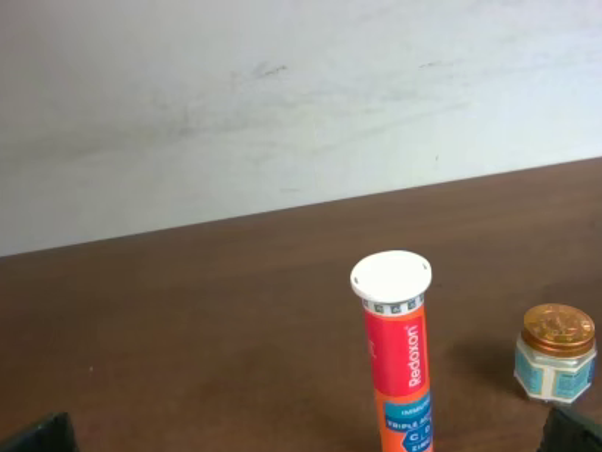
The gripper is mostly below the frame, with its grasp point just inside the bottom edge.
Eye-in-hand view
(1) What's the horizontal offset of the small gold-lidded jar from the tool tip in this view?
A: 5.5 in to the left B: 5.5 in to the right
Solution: B
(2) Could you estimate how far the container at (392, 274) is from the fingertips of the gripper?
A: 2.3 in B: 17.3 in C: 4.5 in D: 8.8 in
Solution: C
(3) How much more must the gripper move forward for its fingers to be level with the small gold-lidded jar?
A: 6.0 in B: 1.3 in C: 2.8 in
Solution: A
